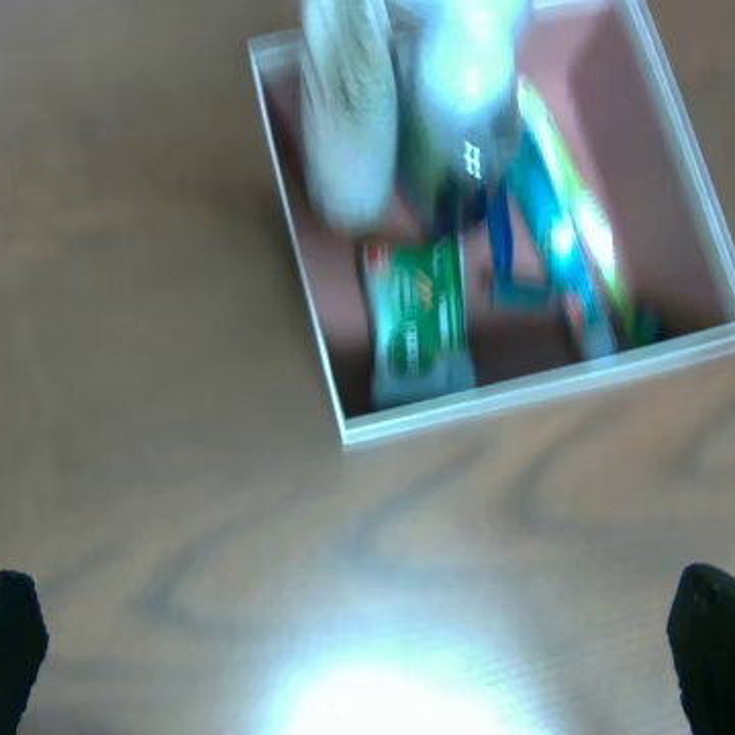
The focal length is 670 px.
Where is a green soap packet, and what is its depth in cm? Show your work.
Position in the image: (413, 276)
Endpoints: (372, 326), (464, 319)
Span in pixels = sqrt((464 - 372)**2 + (326 - 319)**2) = 92 px
Actual span ~ 4.9 cm
Depth = focal length * actual span / span in pixels = 670 * 4.9 / 92 = 35.7 cm
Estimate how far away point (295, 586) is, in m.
0.36
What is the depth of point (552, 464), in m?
0.37
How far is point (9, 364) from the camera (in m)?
0.39
